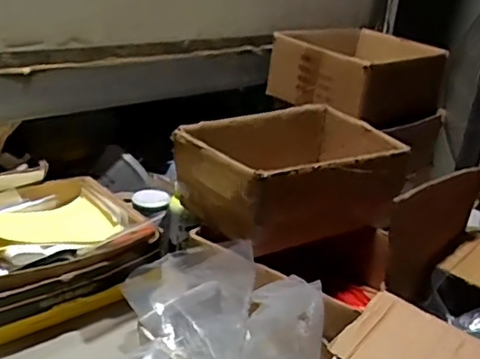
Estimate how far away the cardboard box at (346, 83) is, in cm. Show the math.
Edges: (271, 51), (439, 95)
Physical span ≈ 36.6 cm
Span in pixels = √((439 − 271)² + (95 − 51)²) = 174 px
Focal length ≈ 560 px
Distance = focal length × physical span ÷ span in pixels = 560 × 36.6 ÷ 174 = 117.8 cm
